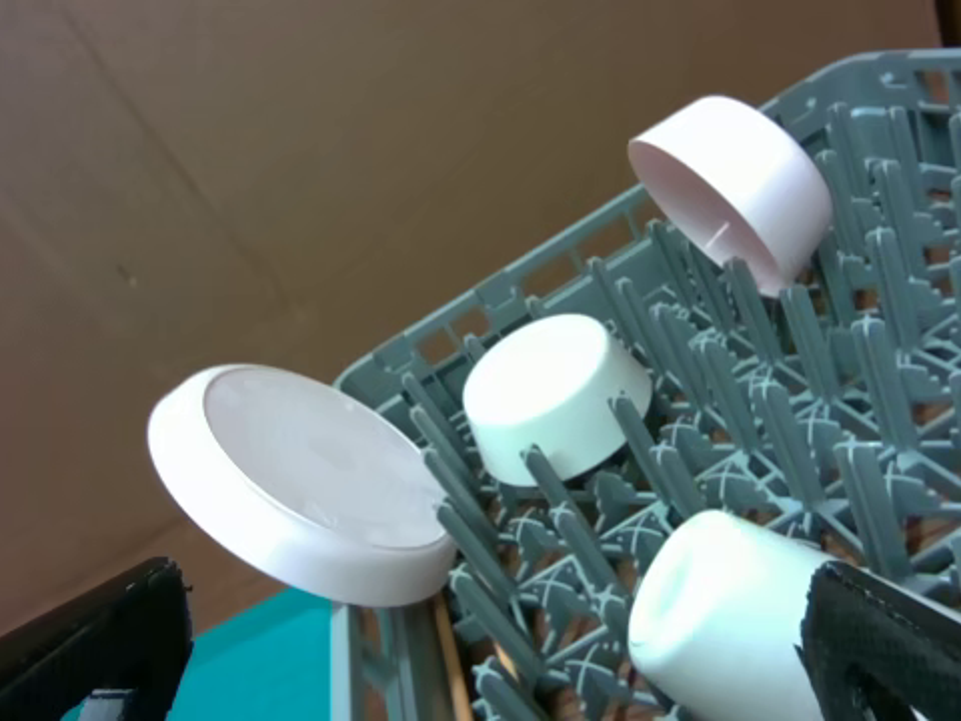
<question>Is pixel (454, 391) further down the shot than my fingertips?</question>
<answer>No</answer>
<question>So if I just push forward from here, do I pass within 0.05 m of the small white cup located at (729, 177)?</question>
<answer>No</answer>
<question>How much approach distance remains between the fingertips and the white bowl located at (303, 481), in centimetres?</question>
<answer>19.2 cm</answer>
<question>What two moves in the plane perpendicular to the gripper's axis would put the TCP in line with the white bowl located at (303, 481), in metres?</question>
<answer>0.095 m to the left; 0.116 m down</answer>
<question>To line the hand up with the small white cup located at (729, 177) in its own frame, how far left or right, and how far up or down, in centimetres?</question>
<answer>10.9 cm to the right; 2.2 cm up</answer>
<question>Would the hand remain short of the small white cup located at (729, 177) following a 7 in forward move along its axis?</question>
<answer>Yes</answer>
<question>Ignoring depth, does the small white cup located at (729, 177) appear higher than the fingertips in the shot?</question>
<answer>Yes</answer>
